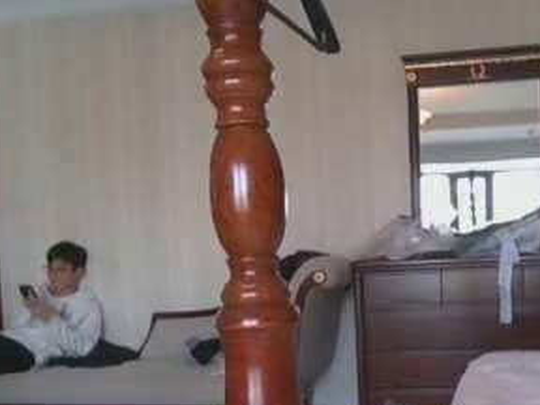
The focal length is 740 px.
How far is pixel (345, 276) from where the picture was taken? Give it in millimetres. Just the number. 3310
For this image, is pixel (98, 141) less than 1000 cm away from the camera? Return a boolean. true
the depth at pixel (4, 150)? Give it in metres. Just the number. 4.500
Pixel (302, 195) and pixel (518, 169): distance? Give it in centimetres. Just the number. 111.5
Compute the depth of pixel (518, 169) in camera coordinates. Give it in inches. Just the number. 140.5
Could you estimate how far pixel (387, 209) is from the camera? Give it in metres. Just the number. 3.792
